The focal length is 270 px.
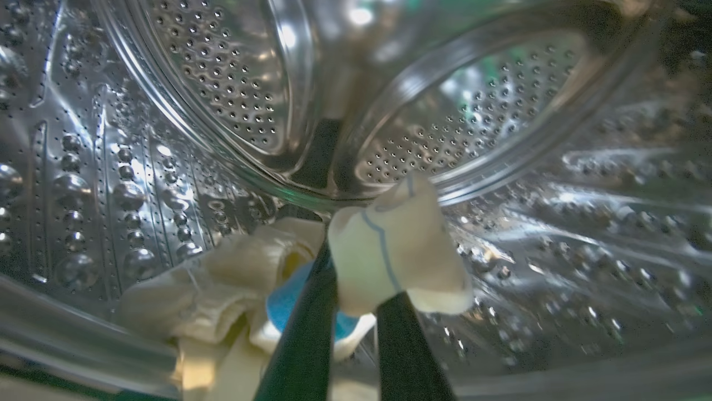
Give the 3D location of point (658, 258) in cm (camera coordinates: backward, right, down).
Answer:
(-17.5, 20.9, 4.5)

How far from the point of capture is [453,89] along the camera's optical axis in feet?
0.874

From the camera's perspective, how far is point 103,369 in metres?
0.124

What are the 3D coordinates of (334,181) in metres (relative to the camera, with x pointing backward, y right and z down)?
(-0.351, -0.026, -0.015)

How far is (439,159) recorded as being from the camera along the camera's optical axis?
315 millimetres

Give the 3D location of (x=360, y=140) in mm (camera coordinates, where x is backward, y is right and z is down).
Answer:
(-315, 7, -61)

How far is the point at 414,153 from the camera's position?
0.317m

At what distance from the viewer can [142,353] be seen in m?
0.134

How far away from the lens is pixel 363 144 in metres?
0.318

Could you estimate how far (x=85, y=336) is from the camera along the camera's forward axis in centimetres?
12.5

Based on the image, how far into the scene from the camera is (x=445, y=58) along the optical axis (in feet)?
0.805

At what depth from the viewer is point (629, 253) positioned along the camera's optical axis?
7.56 inches
